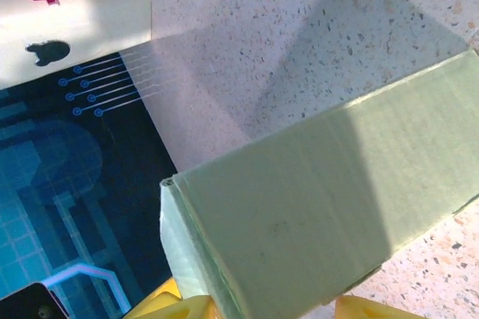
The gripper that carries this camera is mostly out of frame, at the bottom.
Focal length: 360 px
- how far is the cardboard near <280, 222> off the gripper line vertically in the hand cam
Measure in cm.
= up: 3
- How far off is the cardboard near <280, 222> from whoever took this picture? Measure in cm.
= 8
